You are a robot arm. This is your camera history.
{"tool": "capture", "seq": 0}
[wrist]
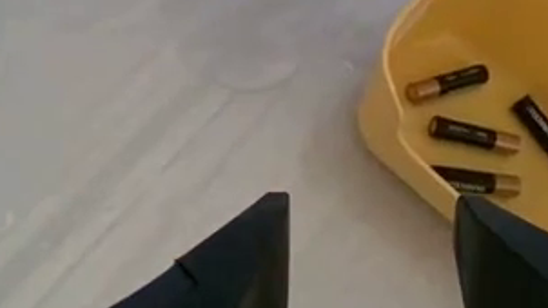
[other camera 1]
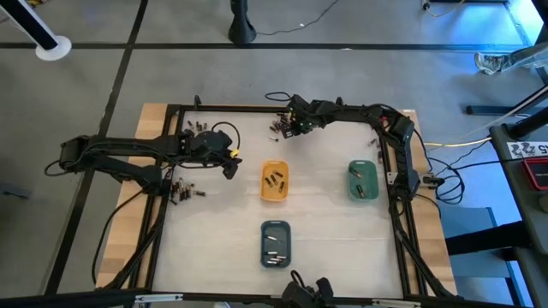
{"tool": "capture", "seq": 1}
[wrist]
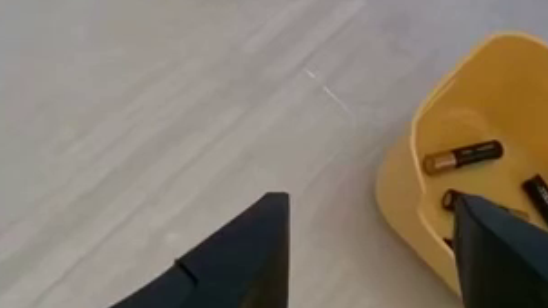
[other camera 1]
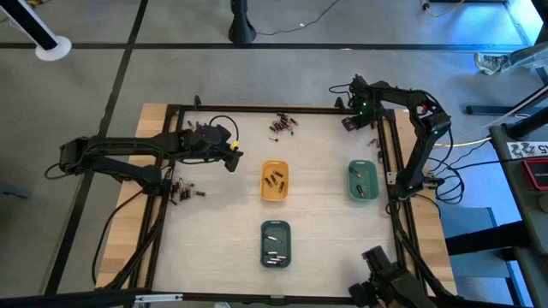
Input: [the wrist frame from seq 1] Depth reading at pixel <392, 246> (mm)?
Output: 271 mm or so.
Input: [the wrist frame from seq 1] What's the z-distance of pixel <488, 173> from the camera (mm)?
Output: About 295 mm from the camera.
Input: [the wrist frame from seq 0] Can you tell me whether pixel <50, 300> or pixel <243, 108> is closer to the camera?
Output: Should be pixel <50, 300>.
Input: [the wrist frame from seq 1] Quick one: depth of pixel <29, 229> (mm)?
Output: I'd estimate 234 mm.
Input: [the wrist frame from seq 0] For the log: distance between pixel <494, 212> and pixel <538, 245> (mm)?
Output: Looks like 13 mm.
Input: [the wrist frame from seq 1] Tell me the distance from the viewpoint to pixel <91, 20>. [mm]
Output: The camera is 274 mm from pixel <91, 20>.
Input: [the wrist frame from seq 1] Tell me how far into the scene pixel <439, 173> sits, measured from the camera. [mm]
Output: About 286 mm.
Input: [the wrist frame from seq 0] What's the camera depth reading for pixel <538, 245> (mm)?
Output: It's 81 mm away.
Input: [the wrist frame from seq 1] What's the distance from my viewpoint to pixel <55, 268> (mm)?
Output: 231 mm or so.
